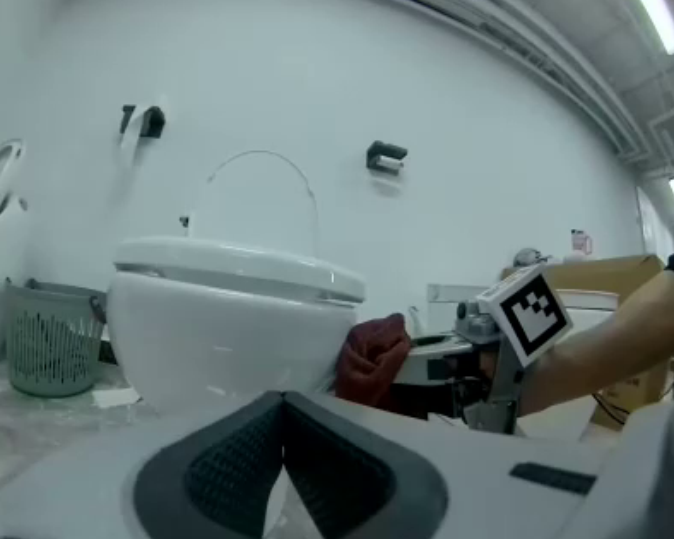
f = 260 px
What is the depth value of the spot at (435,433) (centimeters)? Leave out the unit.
7.8
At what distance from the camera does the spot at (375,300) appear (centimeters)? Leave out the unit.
116.4
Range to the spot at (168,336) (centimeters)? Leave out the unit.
14.0
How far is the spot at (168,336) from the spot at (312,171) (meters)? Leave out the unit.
1.082
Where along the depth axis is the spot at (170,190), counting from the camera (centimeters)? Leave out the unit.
90.4
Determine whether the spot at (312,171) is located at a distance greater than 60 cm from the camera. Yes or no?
Yes
